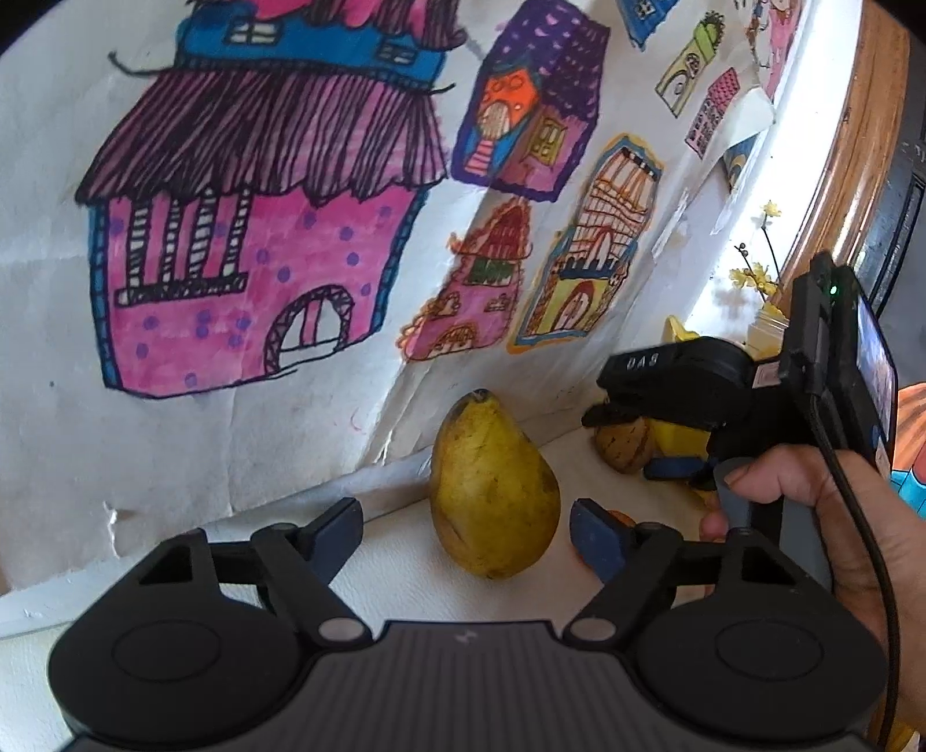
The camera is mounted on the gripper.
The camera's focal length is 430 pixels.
- Moving the small fruit @ <628, 445> the least distance sideways to touch a side border, which border, right or left, would it touch?
- right
- Comparing closeness to the camera, which of these claims is accurate: the small fruit @ <628, 445> is nearer or the pear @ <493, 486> is nearer?
- the pear is nearer
